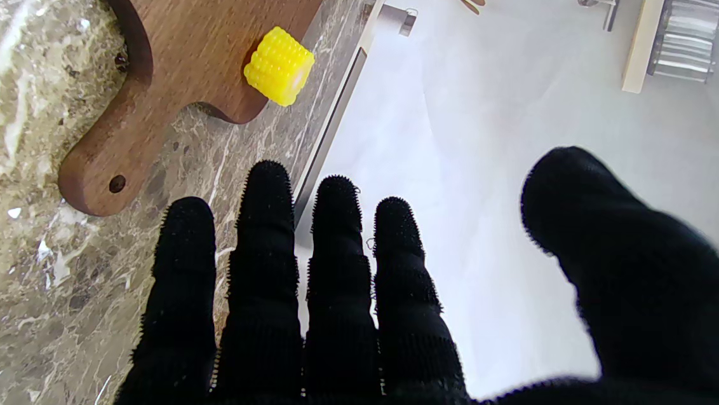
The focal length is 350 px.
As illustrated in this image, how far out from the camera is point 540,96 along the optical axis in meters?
0.593

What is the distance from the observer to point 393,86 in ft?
2.103

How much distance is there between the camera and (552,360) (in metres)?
0.523

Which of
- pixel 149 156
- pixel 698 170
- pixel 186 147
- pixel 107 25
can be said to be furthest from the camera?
pixel 698 170

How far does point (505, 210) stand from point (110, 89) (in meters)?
0.551

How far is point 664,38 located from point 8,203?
0.807 meters

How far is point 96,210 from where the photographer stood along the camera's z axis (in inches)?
6.62

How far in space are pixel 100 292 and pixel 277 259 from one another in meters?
0.187

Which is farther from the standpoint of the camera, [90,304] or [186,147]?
[186,147]

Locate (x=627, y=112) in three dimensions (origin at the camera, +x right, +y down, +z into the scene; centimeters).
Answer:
(42.5, -14.3, 56.0)

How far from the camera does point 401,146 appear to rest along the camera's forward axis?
2.031 ft

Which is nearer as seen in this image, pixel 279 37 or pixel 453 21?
pixel 279 37

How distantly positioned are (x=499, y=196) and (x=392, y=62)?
31.0 cm

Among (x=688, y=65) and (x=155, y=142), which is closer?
(x=155, y=142)

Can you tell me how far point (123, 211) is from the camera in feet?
0.676

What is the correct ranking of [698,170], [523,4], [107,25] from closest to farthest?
[107,25] < [698,170] < [523,4]

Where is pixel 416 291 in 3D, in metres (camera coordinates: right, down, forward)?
(0.016, 0.025, 0.100)

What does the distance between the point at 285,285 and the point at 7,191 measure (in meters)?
0.140

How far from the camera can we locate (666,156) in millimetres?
538

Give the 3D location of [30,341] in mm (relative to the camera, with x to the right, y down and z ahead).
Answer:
(-173, 73, 174)

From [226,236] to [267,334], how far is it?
0.295m

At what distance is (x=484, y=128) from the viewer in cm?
60.2

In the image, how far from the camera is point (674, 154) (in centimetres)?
53.6
